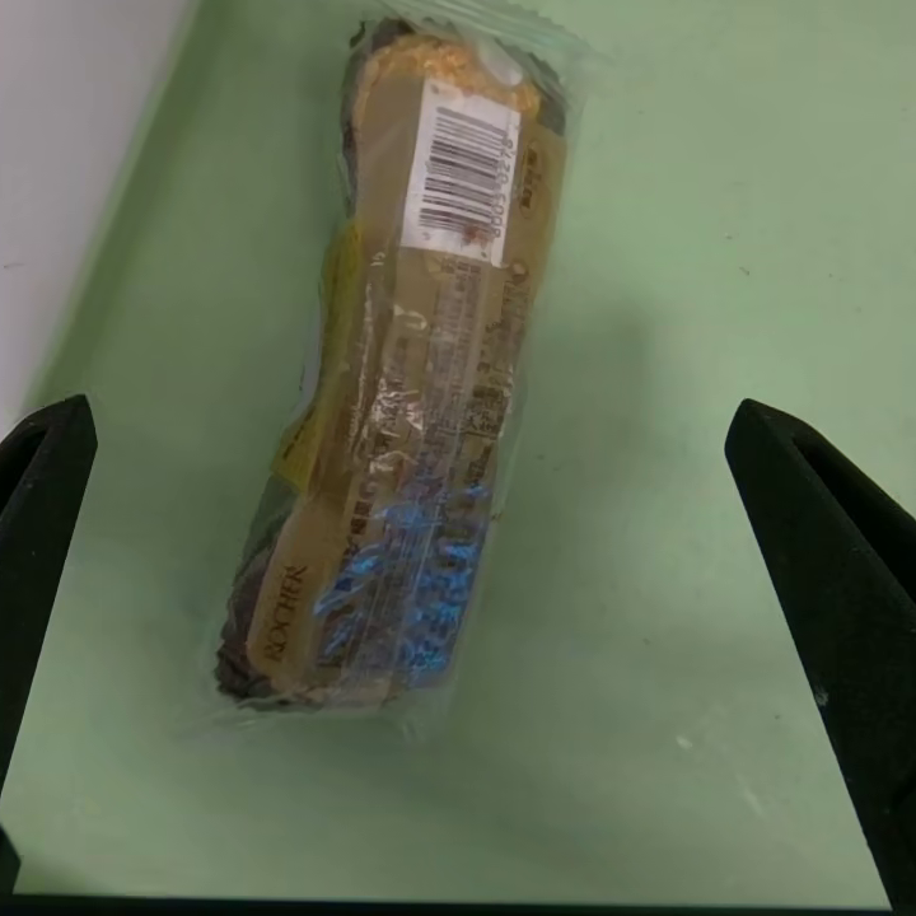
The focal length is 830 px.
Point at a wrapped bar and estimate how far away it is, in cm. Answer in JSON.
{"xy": [406, 383], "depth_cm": 12.5}
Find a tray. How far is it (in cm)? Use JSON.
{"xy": [687, 790], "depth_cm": 16.0}
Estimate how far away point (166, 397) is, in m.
0.165
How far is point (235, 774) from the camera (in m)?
0.168
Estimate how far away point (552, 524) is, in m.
0.159
